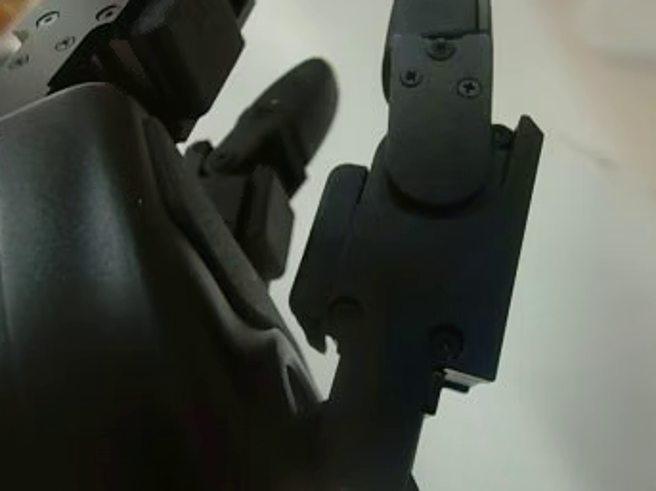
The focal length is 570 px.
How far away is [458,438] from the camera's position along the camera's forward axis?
0.745 feet

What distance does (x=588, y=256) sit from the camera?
0.23m

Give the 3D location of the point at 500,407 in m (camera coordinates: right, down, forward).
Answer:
(0.068, 0.064, 0.225)

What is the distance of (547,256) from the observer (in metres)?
0.24

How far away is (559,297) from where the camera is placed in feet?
0.76

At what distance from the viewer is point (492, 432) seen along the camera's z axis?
22.2cm

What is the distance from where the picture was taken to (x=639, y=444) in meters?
0.19

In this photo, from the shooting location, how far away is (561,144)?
0.26 m

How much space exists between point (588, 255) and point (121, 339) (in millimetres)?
218

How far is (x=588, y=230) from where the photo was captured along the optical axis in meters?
0.24

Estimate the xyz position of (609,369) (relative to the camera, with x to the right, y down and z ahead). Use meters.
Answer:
(0.103, 0.045, 0.209)

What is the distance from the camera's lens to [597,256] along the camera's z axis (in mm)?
230

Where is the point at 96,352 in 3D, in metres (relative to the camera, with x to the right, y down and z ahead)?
(-0.022, 0.010, 0.054)
